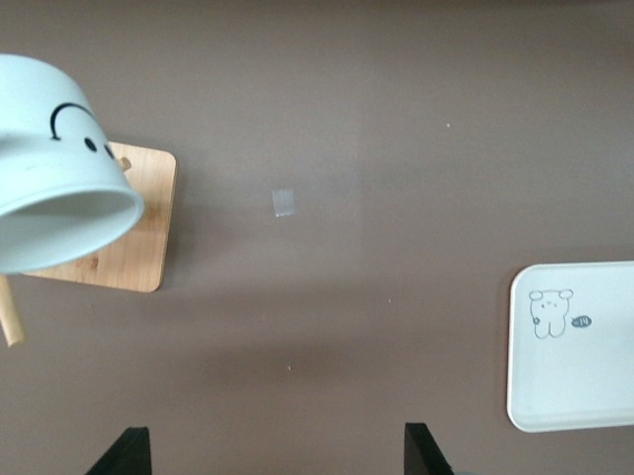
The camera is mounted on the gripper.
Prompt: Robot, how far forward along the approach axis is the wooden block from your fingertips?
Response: 13.0 inches

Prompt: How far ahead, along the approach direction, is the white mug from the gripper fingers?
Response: 1.8 inches

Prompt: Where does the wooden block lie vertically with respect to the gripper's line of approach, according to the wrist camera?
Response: up by 1.7 inches

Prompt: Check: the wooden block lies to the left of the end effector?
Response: yes

